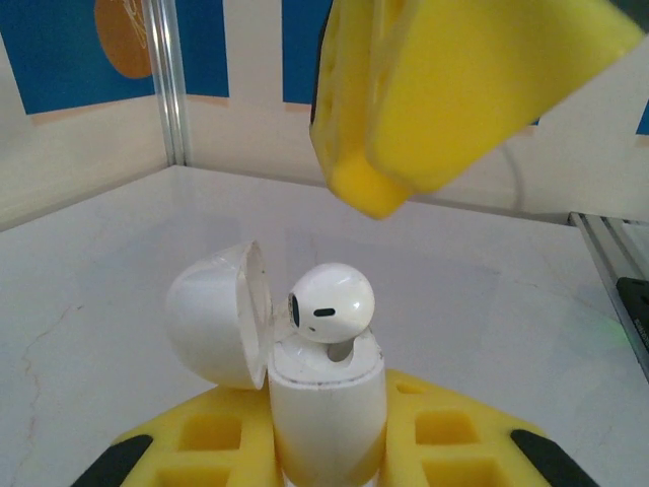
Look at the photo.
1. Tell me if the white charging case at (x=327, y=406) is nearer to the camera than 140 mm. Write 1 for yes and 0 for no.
1
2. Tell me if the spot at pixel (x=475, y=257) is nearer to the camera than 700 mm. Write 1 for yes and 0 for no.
1
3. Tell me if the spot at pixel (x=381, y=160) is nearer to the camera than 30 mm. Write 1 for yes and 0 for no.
0
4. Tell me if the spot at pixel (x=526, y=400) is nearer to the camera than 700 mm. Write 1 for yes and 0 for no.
1
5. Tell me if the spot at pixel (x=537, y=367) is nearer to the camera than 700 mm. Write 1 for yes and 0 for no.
1
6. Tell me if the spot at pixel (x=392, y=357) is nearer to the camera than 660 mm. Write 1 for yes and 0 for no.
1
